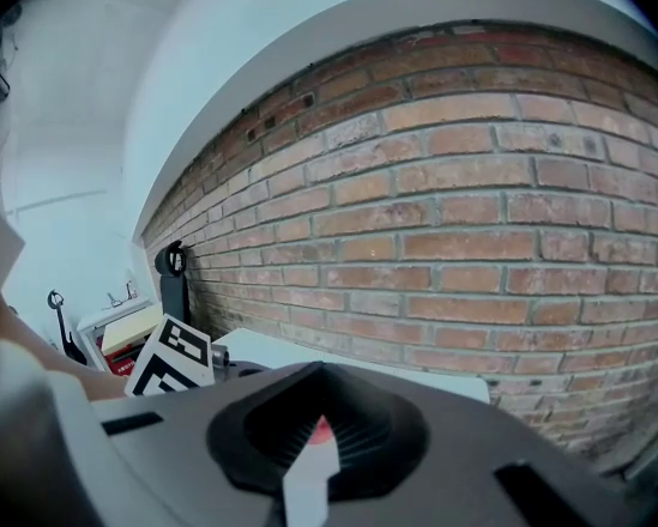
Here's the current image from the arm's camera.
- Which of these is closer to the viewer: pixel (482,289) or pixel (329,297)?
- pixel (482,289)
- What's the z-distance of pixel (182,220) from the camera? In cm, please.
- 76.1 centimetres
- Find the distance between pixel (284,294) and the camera. In cm, please.
- 48.8 centimetres
- Depth of pixel (331,314) from the viewer? In cm, please.
- 42.2 centimetres
- Camera distance of pixel (421,358)? In cm, please.
- 32.9 centimetres
